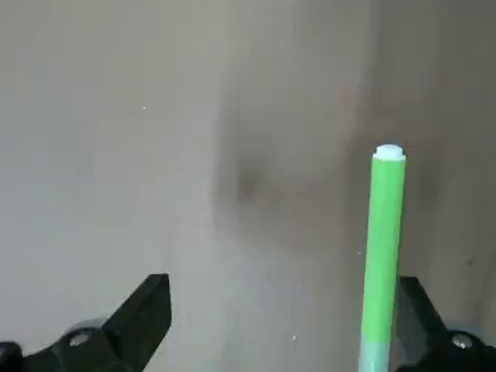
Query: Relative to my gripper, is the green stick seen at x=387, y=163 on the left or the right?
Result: right
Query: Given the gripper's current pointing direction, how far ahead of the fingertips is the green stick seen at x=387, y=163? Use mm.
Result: 27 millimetres
